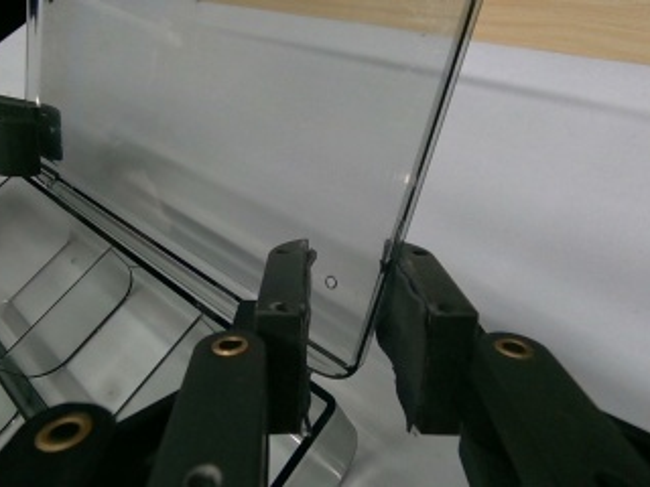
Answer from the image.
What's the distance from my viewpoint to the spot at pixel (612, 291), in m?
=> Around 0.143 metres.
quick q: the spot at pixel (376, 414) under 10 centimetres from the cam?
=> No.
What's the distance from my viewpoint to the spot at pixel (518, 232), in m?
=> Around 0.163 metres.
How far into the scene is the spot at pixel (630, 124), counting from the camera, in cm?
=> Around 17.7 centimetres.
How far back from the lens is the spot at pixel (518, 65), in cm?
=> Around 21.2 centimetres.
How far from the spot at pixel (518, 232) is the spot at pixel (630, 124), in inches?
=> Around 2.6 inches.
